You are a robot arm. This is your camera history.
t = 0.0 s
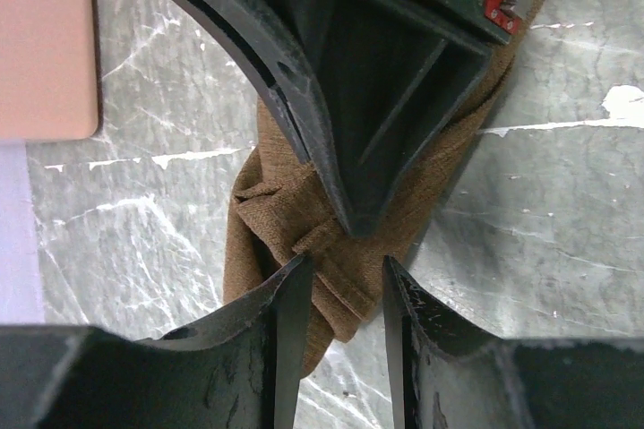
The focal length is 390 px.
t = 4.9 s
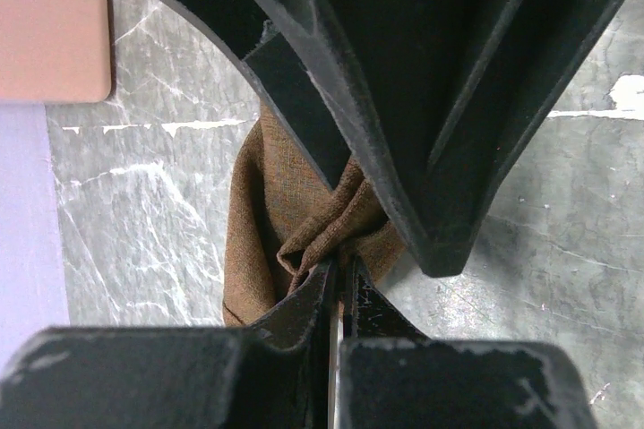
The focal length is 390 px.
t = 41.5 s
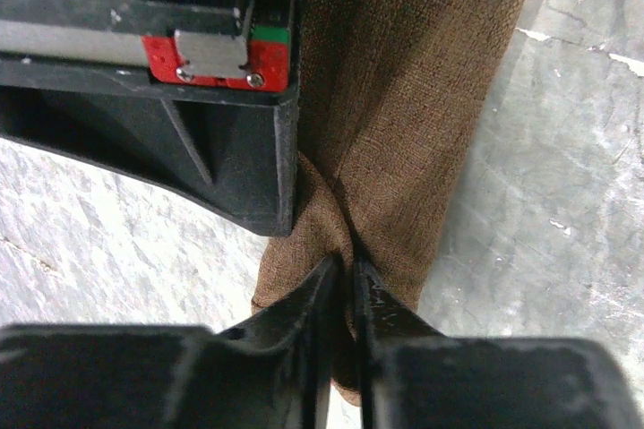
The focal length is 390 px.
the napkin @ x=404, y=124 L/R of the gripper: right
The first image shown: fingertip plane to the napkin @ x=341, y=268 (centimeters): 1
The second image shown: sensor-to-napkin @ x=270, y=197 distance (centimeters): 20
